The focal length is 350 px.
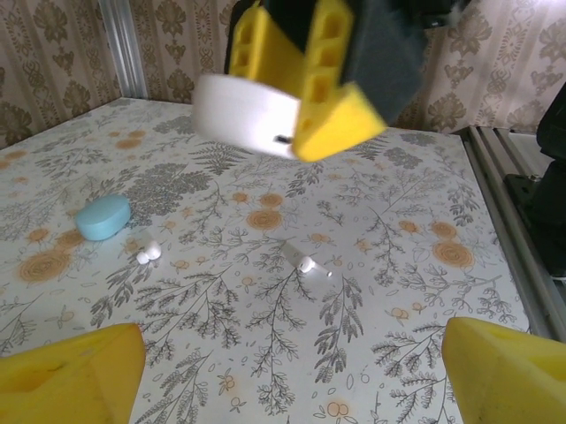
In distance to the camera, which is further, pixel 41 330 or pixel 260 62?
pixel 41 330

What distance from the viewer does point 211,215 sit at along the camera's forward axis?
39.7 centimetres

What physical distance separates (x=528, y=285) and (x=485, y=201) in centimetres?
14.7

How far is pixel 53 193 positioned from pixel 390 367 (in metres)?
0.435

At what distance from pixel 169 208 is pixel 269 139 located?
302mm

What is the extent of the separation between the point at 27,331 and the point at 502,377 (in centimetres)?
31.9

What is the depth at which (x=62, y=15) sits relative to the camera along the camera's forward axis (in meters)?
0.611

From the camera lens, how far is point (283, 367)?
0.808 ft

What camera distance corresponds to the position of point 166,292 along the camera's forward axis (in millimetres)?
301

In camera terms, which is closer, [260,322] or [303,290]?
[260,322]

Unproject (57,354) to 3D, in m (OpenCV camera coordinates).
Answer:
(-0.050, 0.031, 0.074)

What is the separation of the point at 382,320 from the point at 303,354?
0.241 ft

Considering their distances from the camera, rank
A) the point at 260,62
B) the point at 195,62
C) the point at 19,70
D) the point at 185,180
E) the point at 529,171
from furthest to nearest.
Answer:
the point at 195,62 > the point at 19,70 > the point at 529,171 > the point at 185,180 > the point at 260,62

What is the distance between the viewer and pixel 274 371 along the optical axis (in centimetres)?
24.4

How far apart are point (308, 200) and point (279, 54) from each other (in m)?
0.280

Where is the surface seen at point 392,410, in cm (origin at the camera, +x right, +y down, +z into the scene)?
(6.9, 12.9, 22.3)

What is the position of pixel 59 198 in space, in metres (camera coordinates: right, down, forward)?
(-0.279, -0.018, 0.420)

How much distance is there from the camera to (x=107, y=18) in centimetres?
69.9

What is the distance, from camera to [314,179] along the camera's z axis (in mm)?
471

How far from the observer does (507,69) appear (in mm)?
590

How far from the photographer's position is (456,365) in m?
0.088

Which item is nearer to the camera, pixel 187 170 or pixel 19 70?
pixel 187 170

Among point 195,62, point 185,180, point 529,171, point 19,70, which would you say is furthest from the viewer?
point 195,62
